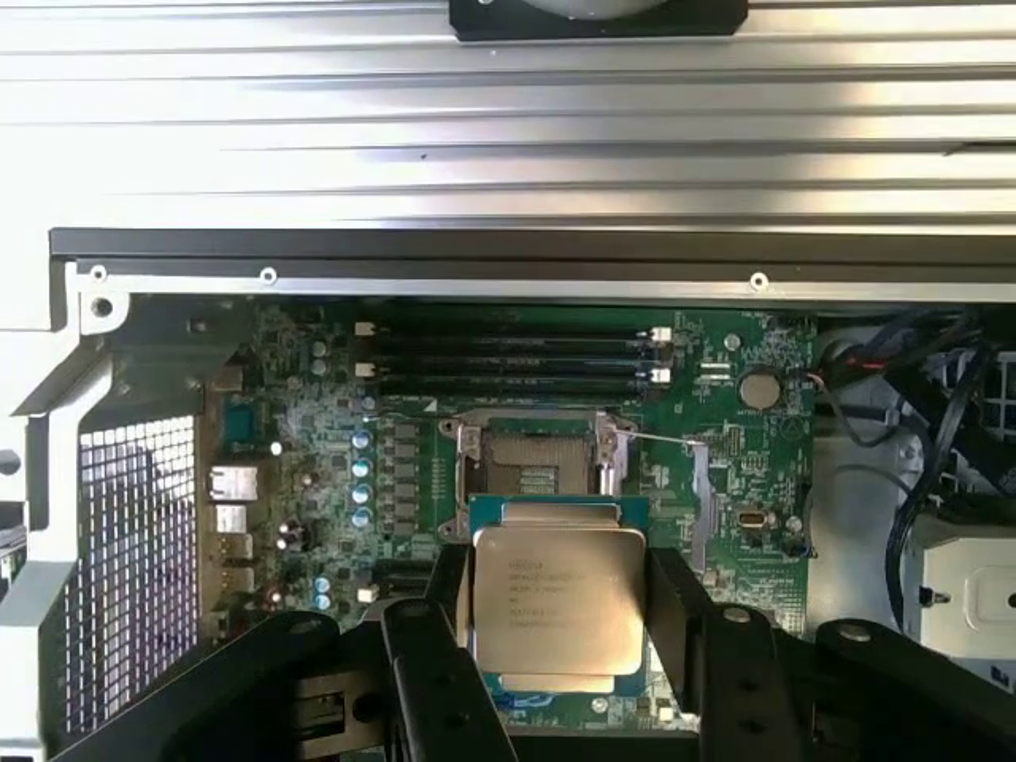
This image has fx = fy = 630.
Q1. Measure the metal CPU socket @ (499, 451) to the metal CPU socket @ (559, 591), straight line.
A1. ~188 mm

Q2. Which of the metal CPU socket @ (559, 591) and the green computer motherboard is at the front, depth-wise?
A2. The metal CPU socket

